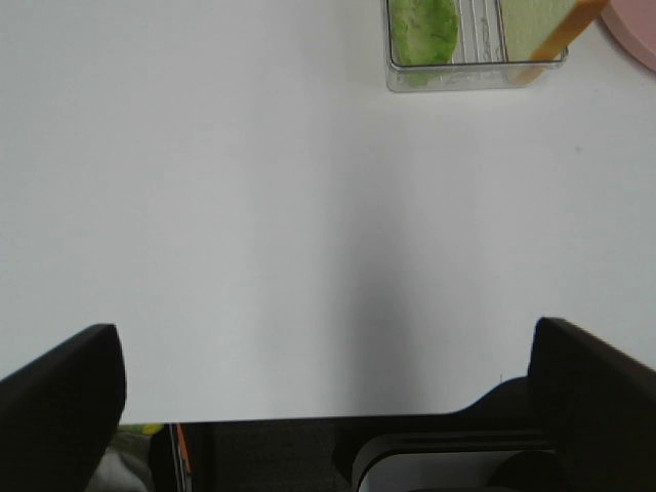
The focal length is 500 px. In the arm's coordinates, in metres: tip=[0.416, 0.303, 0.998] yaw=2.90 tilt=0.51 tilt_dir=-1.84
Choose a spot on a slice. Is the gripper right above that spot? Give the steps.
Slice: at (540, 28)
Where the gripper would land: (310, 317)
Offset right in the picture ≈ 0.160 m
Offset up in the picture ≈ 0.210 m
Picture right, in the arm's axes = (cos(yaw), sin(yaw)) = (cos(2.90), sin(2.90)) = (-0.971, 0.239)
Picture up, in the arm's axes = (-sin(yaw), cos(yaw)) = (-0.239, -0.971)
Move = offset right * picture right + offset up * picture up = 0.160 * (-0.971, 0.239) + 0.210 * (-0.239, -0.971) = (-0.206, -0.166) m
Target = tip + move = (0.416, 0.303) + (-0.206, -0.166) = (0.210, 0.137) m
Length of the move = sqrt((-0.206)^2 + (-0.166)^2) = 0.265 m
Lined up (within 0.02 m)? 0.265 >= 0.02, so no
